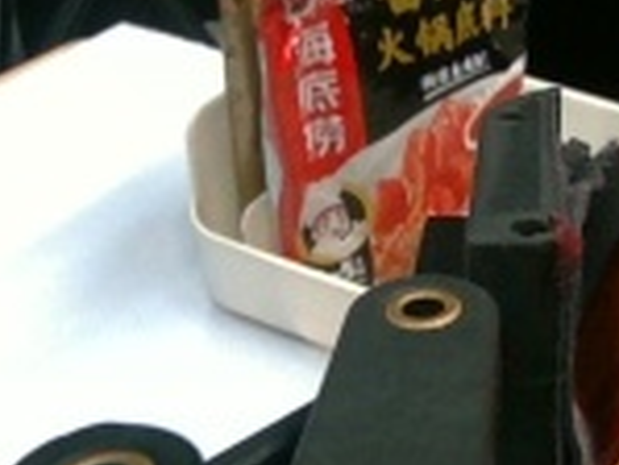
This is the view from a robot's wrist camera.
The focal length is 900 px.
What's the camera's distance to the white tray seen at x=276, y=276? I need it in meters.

Roughly 0.402m

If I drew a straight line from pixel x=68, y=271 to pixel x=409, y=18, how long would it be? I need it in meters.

Roughly 0.208m

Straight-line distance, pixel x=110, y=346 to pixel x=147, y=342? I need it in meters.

Roughly 0.015m

